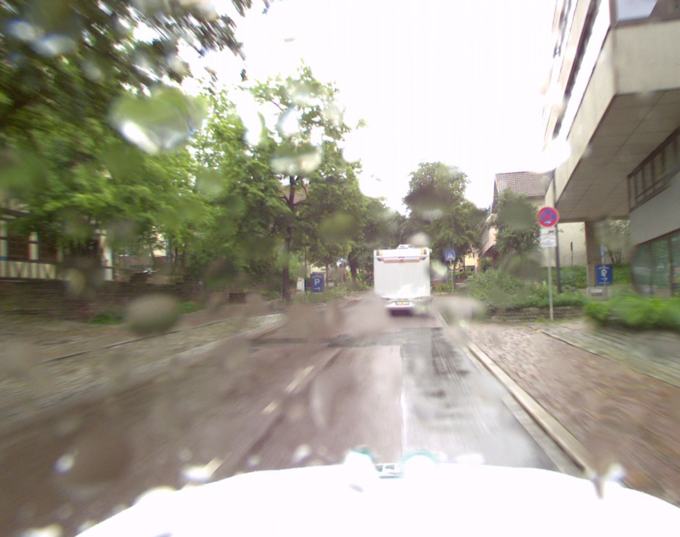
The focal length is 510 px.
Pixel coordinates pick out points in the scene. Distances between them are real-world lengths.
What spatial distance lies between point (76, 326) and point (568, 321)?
15344 mm

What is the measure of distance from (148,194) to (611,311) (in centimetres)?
1508

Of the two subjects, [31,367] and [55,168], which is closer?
[31,367]

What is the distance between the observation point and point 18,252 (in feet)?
69.8

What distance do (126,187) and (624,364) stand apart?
15.5 metres

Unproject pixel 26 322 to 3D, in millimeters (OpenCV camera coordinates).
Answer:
(-9999, 1719, 17448)

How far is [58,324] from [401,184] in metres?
37.0

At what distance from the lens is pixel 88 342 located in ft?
44.5

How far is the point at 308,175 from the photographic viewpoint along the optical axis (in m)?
24.8

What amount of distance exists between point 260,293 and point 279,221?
10693 mm

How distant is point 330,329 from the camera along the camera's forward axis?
15327 mm

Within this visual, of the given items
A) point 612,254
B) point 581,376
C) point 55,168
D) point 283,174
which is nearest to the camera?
point 581,376

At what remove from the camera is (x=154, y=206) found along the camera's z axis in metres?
19.2

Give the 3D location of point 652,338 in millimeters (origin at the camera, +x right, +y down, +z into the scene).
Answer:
(5158, 1131, 7884)

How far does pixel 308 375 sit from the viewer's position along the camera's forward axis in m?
8.08

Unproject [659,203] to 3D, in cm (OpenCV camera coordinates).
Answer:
(1128, -228, 1685)

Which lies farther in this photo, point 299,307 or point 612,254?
point 612,254

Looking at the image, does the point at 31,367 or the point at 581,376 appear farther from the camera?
the point at 31,367

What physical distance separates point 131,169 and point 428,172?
2990 cm

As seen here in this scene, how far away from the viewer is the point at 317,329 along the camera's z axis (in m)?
15.5

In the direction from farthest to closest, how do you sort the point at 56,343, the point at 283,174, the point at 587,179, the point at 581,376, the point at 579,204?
the point at 579,204, the point at 283,174, the point at 587,179, the point at 56,343, the point at 581,376

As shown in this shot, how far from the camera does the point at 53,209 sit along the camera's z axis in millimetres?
15306

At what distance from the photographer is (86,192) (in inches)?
641
